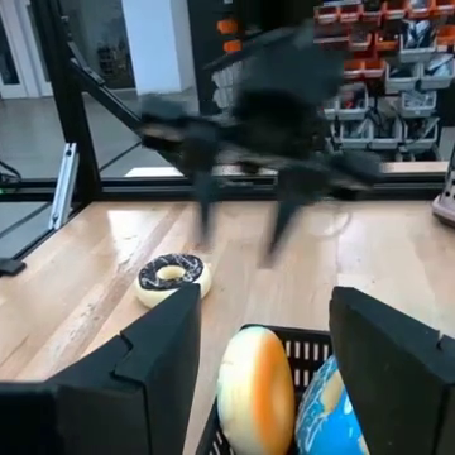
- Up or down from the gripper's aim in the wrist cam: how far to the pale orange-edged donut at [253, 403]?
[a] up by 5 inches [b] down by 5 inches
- [b]
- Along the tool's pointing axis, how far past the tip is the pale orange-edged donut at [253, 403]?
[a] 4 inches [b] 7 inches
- [a]
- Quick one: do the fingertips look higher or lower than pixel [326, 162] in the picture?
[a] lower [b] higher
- [a]
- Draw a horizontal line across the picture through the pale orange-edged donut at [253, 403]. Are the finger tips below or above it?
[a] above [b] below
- [a]
